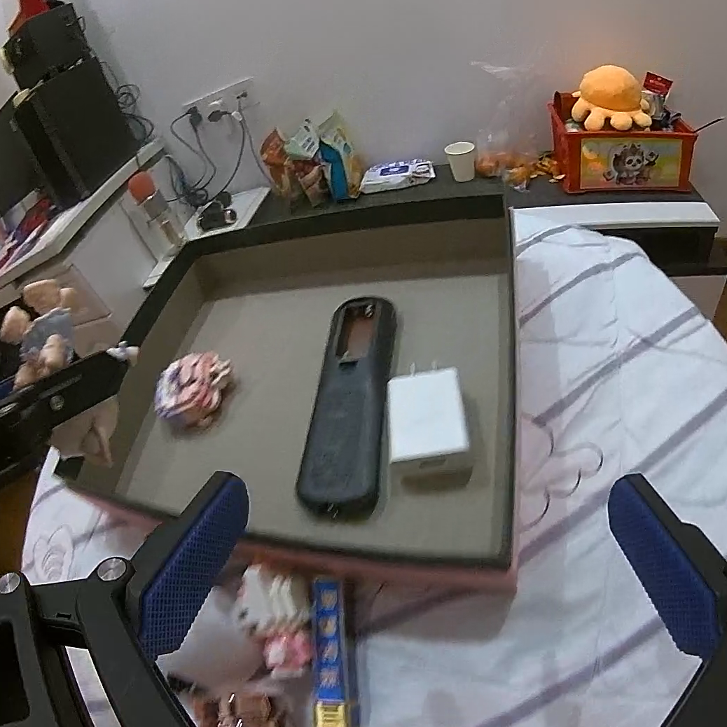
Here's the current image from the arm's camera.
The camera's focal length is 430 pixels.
1. is a 0.65 in opening between the fingers wide enough for the white charger at (427, 426)?
1: Yes 2: No
2
2. Which side of the red box at (599, 161) is the blue-gold bar at (334, 651) on in the image, left or right?
1: right 2: left
2
3. Horizontally, relative to the red box at (599, 161), is the white charger at (427, 426) left or right in the picture?
1: right 2: left
2
4. In image coordinates, must the red box at (599, 161) move up or down to reach the blue-gold bar at (334, 651)?
1: up 2: down
2
5. To reach the white charger at (427, 426) in this image, which way should the blue-gold bar at (334, 651) go vertically?
1: up 2: down
1
